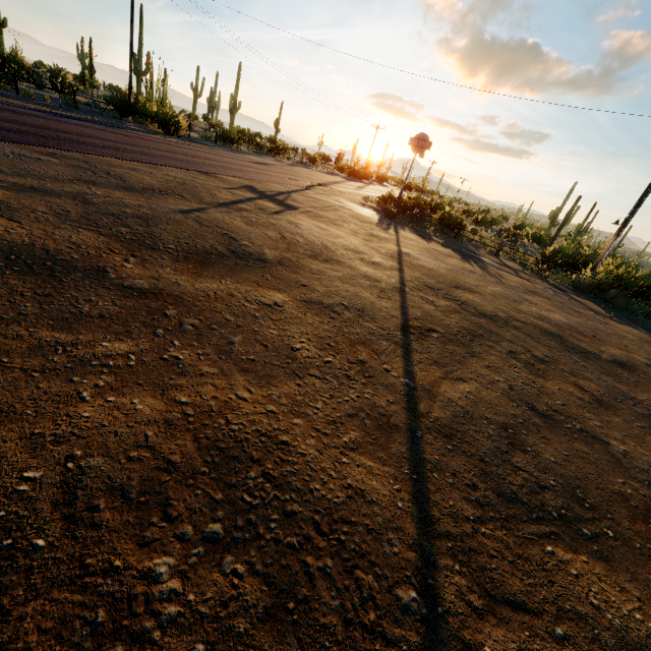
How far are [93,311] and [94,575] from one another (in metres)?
2.75

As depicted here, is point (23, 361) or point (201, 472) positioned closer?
point (201, 472)

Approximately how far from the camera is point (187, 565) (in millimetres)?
1951

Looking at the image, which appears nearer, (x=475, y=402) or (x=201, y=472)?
(x=201, y=472)

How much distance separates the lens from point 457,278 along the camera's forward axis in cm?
1014

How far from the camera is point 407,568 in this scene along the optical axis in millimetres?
2316

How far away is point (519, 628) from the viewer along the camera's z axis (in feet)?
7.25

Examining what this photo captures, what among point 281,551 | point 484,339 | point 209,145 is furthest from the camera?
point 209,145

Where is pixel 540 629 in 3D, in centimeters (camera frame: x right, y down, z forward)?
(148, 209, 224)

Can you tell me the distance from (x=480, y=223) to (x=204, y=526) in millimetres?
41135

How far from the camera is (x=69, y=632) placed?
158 centimetres

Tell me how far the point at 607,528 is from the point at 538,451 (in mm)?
891

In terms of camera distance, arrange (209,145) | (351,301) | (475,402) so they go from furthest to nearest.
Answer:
(209,145) → (351,301) → (475,402)

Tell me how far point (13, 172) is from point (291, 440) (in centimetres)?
770

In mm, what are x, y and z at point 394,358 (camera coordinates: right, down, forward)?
(1028, 495, 4875)

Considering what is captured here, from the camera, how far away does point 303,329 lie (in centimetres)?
480

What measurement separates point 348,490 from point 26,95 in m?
25.0

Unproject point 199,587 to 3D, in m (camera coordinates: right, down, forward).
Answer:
(-0.73, 1.51, 1.88)

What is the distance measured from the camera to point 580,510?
10.9ft

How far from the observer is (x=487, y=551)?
2623 mm

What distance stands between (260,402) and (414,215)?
19529mm

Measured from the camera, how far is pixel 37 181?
20.4 feet
